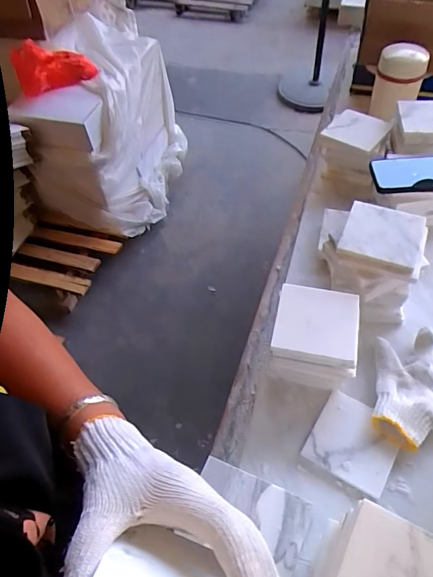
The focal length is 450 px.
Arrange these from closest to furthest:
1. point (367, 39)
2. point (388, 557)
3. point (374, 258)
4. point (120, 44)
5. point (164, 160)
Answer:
1. point (388, 557)
2. point (374, 258)
3. point (367, 39)
4. point (120, 44)
5. point (164, 160)

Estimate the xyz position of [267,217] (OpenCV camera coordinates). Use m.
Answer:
(0.235, -0.326, 2.066)

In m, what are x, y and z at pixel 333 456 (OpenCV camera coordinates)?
(0.144, 0.208, 0.548)

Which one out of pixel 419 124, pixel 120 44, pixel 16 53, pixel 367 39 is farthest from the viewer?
pixel 120 44

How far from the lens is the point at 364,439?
1.831ft

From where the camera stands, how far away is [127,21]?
2102 millimetres

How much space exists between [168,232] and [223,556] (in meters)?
1.81

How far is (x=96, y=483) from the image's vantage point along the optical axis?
303 mm

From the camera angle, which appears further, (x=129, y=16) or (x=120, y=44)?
(x=129, y=16)

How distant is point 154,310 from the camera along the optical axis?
1801 millimetres

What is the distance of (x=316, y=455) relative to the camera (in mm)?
550

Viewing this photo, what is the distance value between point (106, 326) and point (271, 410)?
3.917ft

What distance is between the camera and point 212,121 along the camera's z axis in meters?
2.59

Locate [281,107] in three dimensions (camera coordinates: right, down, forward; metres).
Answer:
(0.374, -1.035, 2.561)

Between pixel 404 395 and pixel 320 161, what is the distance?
20.28 inches

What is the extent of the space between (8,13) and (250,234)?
1.22 meters

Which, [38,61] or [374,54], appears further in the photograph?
[38,61]

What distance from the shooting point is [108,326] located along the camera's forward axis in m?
1.69

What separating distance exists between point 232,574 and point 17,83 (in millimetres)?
1754

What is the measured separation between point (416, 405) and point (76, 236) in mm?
1580

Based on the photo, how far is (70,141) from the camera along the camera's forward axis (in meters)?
1.61

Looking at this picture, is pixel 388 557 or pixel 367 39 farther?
pixel 367 39

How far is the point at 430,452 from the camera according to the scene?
55.6 cm
